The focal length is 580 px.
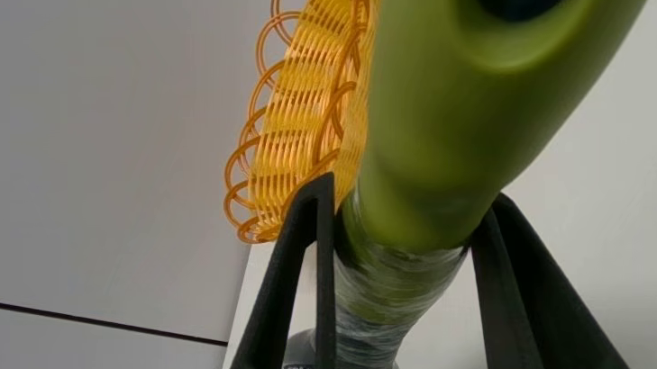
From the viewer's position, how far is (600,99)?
8.36 inches

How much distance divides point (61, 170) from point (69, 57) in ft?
0.25

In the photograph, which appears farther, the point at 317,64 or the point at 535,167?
the point at 317,64

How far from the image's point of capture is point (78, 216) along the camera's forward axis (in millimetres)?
389

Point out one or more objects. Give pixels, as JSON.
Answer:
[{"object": "brush", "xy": [464, 73]}]

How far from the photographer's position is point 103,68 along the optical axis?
40.8 cm

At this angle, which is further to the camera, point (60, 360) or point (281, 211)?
point (60, 360)

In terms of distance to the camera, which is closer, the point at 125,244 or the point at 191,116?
the point at 125,244

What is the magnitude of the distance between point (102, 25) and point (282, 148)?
15.4 centimetres

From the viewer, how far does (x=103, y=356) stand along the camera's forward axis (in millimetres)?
385

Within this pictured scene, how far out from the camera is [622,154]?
0.646ft

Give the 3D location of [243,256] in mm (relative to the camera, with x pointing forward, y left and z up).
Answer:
(446, 64, -56)

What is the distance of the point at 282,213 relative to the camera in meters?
0.34

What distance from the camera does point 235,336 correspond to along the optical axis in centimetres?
42.0

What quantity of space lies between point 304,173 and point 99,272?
0.15 m

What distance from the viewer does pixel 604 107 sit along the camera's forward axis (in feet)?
0.69

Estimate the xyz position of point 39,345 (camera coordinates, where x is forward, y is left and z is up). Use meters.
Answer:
(0.367, 0.181, -0.101)

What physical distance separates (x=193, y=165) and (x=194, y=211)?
1.35 inches
